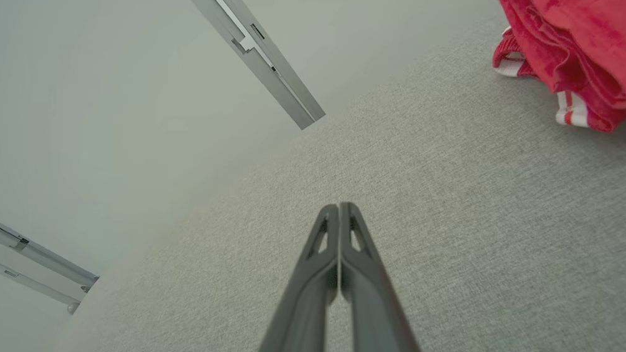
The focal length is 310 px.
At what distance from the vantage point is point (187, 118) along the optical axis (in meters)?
0.777

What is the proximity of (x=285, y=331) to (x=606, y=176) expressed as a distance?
7.33 inches

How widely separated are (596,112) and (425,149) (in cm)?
11.1

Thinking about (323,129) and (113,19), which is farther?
(113,19)

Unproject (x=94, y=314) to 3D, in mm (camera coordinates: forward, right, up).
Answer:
(478, -339, -216)

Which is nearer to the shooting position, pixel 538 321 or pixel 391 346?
pixel 391 346

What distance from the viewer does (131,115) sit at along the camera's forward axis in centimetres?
76.9

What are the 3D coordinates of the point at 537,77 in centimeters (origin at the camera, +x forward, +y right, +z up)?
(22.2, 16.8, 7.4)

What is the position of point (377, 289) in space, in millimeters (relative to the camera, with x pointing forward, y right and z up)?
(69, 15, -26)

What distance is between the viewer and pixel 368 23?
0.645m

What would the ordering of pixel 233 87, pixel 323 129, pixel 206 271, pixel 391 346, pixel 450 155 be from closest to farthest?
1. pixel 391 346
2. pixel 450 155
3. pixel 206 271
4. pixel 323 129
5. pixel 233 87

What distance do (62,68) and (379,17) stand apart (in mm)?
697

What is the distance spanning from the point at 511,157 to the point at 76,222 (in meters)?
1.181

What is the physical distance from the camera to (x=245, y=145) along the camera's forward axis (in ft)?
2.695

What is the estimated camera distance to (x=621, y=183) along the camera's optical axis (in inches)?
5.69

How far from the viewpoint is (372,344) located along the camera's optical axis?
60 millimetres

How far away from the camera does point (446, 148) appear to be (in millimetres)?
233

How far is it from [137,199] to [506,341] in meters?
0.999

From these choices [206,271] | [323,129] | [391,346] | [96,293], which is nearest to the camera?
[391,346]

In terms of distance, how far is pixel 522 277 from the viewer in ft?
0.481

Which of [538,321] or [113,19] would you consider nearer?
[538,321]

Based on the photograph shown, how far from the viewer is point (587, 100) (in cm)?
15.8

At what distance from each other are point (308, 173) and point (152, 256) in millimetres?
310
